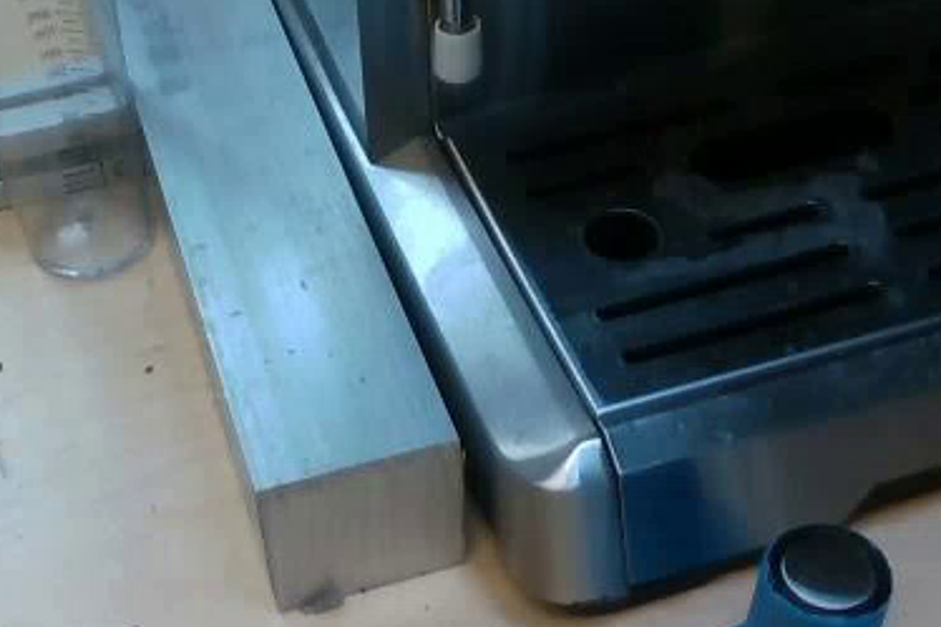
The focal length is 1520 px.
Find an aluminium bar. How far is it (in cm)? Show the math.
Location: (280, 268)
Edges: (170, 216), (342, 166)
Span in pixels = √((342 - 170)² + (216 - 166)²) = 179 px
Real span ≈ 5.0 cm
Distance from the camera = focal length × real span / span in pixels = 1520 × 5.0 / 179 = 42.5 cm
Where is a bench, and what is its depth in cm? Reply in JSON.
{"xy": [1, 572], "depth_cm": 41.3}
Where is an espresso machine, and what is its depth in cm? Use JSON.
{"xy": [559, 446], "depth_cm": 35.4}
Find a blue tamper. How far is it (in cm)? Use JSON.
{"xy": [808, 620], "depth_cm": 30.3}
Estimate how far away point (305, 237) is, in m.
0.41
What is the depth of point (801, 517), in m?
0.37
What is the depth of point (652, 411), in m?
0.35
